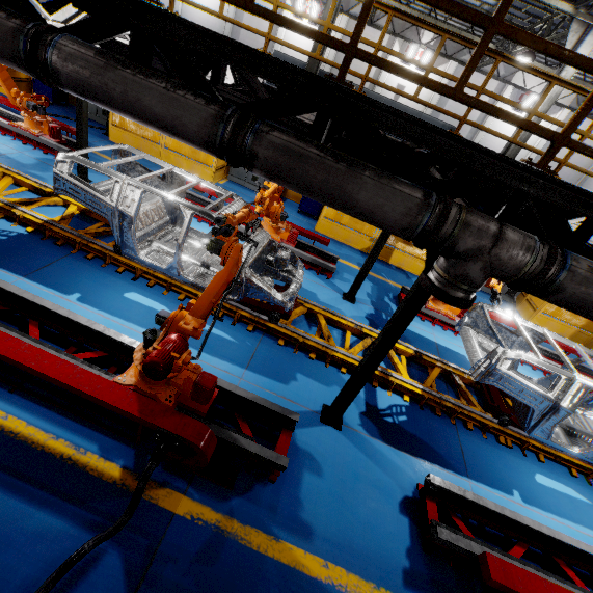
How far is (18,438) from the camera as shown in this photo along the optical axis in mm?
3556

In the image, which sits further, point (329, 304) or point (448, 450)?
point (329, 304)

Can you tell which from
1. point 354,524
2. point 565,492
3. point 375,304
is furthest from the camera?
point 375,304

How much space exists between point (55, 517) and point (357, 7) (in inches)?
1170

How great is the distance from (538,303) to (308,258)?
27.8ft

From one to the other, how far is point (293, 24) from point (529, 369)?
389 inches

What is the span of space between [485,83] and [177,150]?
9.23m

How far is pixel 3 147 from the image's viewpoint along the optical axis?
8.47 metres

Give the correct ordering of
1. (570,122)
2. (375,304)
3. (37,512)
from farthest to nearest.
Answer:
(375,304) > (37,512) > (570,122)

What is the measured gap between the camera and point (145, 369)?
3.55m

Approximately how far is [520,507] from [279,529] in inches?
161

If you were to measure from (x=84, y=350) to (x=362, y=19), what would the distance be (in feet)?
16.9

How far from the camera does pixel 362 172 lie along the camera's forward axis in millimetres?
2989

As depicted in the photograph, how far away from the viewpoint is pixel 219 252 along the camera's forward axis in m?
4.34

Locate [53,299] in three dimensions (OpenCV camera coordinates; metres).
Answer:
(-3.93, 0.05, 5.22)

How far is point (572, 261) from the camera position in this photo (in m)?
3.03

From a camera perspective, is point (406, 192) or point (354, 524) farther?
point (354, 524)

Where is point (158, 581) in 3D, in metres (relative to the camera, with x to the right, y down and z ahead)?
(-1.31, 2.70, 3.10)

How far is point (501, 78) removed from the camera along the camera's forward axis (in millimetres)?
22928

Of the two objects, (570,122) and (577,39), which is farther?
(577,39)

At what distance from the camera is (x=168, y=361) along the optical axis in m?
3.62

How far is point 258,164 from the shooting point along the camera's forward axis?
121 inches

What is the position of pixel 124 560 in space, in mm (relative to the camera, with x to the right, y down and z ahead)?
(-1656, 2529, 3117)
